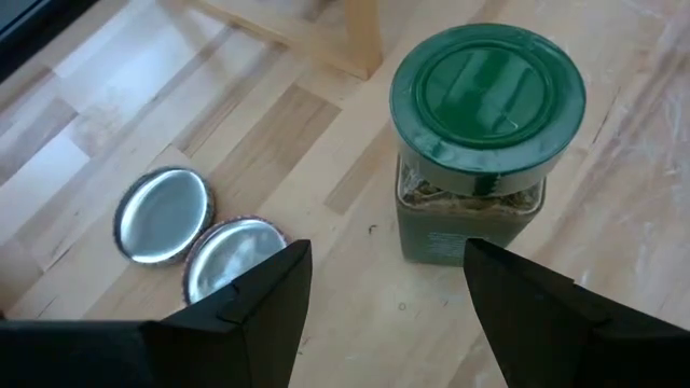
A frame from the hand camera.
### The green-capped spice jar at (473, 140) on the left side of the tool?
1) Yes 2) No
2) No

